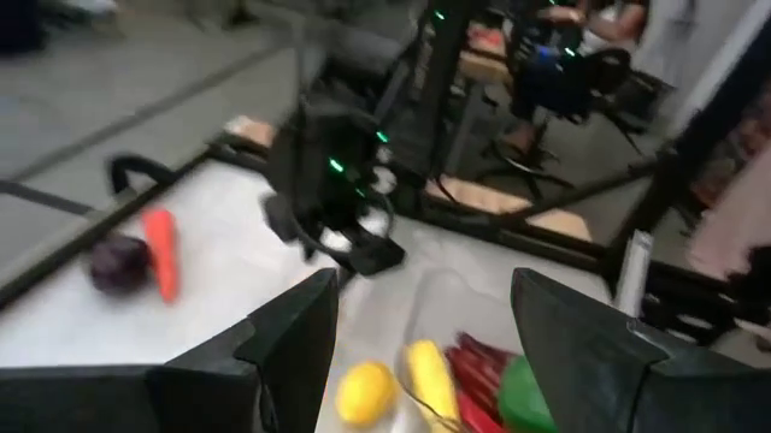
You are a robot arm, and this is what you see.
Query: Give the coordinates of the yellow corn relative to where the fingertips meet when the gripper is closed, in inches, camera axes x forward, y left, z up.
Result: 11.5, -1.3, -6.0
